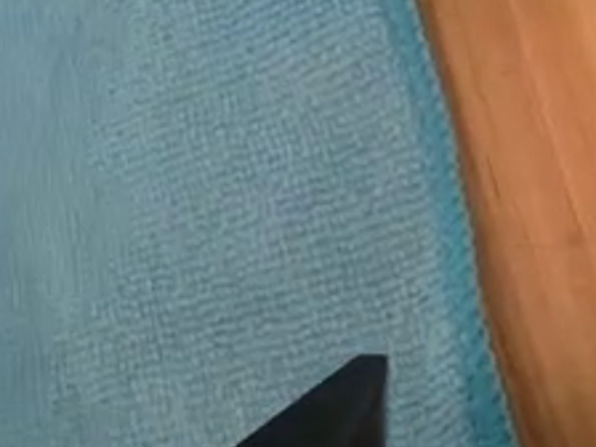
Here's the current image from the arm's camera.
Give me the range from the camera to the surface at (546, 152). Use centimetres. The surface at (546, 152) sits about 12.5 cm away.
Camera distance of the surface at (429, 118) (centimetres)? That's 13.3 cm.
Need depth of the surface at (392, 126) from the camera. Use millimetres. About 136 mm.
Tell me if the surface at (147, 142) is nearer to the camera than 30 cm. Yes.
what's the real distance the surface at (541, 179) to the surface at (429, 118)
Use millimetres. Best guess: 20 mm.
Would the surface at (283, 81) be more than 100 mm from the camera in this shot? Yes.
